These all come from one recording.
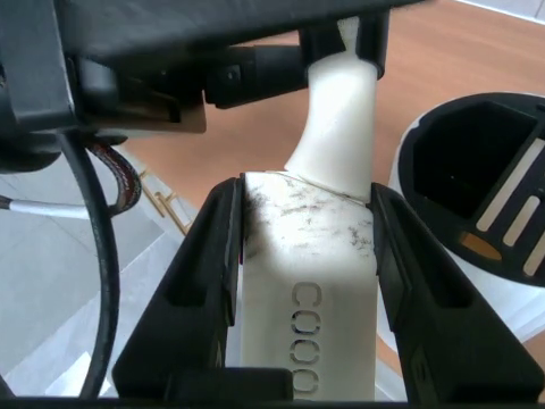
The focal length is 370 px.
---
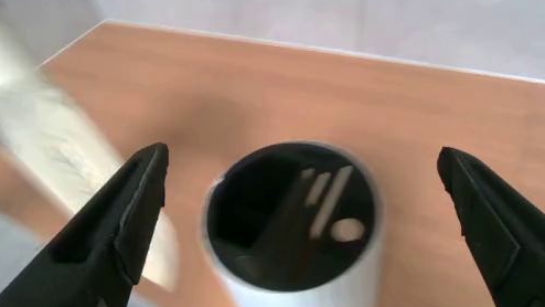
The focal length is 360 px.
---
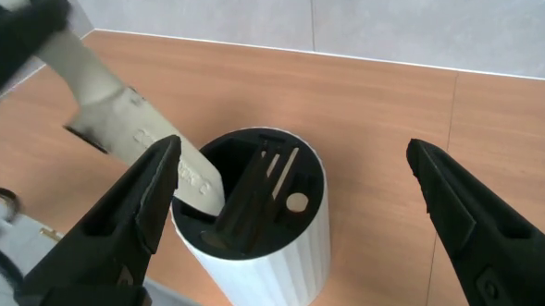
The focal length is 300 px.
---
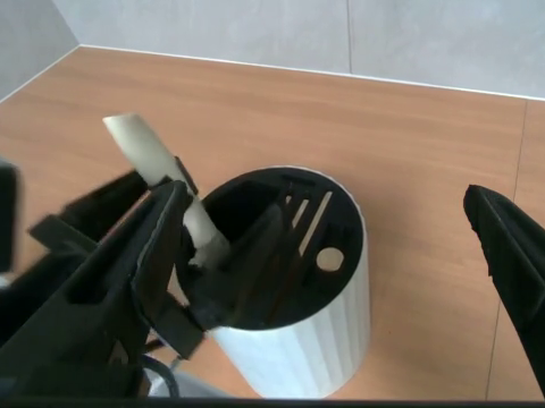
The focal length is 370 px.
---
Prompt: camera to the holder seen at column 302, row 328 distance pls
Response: approximately 0.262 m

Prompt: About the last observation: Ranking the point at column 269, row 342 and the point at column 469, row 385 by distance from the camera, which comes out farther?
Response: the point at column 469, row 385

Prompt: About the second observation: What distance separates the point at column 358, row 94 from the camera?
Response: approximately 0.736 m

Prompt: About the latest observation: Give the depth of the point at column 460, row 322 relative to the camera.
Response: approximately 0.424 m

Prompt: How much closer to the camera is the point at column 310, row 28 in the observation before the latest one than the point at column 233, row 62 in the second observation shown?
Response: 0.165 m

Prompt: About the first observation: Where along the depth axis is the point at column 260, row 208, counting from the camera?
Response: approximately 0.130 m

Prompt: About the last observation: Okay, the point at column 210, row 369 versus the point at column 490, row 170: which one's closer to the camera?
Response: the point at column 210, row 369

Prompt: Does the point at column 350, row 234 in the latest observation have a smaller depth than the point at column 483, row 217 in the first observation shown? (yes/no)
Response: no

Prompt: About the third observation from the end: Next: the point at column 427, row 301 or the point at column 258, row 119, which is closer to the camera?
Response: the point at column 427, row 301

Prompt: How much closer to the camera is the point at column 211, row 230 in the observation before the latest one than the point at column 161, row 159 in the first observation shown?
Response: 0.306 m

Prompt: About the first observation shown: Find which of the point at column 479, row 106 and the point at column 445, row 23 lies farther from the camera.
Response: the point at column 445, row 23

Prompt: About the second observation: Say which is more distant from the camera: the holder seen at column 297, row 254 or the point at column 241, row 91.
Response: the point at column 241, row 91

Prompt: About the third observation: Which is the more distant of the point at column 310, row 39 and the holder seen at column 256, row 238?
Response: the point at column 310, row 39

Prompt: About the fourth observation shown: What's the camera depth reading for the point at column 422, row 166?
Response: approximately 0.594 m

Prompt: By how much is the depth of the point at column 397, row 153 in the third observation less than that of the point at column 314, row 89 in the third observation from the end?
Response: 0.218 m

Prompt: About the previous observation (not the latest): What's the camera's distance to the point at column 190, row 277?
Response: approximately 0.457 m

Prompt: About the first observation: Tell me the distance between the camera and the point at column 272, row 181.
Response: approximately 0.134 m

